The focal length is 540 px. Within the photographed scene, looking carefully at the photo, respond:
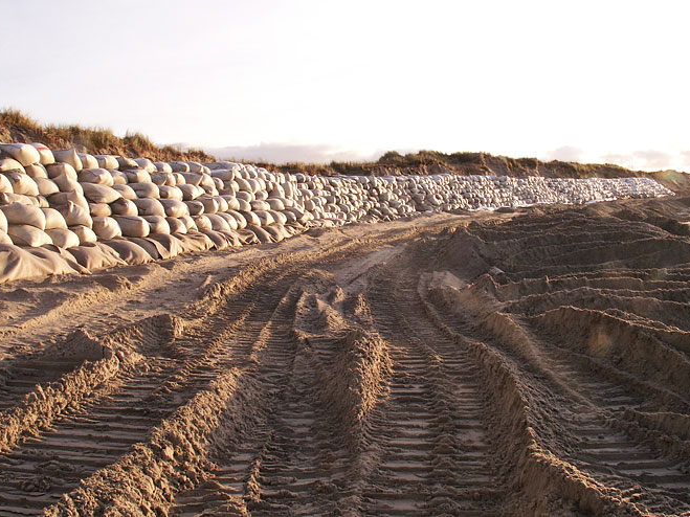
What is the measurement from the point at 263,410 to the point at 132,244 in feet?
15.6

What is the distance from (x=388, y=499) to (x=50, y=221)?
556 centimetres

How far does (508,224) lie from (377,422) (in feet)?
28.2

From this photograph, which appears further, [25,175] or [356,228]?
[356,228]

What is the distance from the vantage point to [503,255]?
8.04 m

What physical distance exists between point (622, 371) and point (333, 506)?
212cm

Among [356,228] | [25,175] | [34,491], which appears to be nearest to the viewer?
[34,491]

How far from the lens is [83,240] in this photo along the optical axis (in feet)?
21.7

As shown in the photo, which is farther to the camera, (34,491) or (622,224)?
(622,224)

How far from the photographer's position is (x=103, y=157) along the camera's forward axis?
8068 millimetres

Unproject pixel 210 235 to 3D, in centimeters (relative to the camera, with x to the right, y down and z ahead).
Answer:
(-221, -37, 893)

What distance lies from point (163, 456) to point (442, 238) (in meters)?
8.86

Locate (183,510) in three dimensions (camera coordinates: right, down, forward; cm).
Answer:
(-65, 102, 219)

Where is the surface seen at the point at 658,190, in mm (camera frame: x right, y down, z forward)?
(20810, -4492, 36103)

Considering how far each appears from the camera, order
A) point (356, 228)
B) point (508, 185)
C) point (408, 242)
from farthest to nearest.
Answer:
point (508, 185) → point (356, 228) → point (408, 242)

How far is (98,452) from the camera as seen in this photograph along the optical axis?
8.41 ft

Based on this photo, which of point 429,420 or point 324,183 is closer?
point 429,420

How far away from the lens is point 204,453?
2.59m

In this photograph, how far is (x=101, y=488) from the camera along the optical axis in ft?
6.89

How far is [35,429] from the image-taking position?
2.77 metres

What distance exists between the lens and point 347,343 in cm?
415

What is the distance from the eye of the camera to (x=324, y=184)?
47.7ft

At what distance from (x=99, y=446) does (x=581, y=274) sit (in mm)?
5174
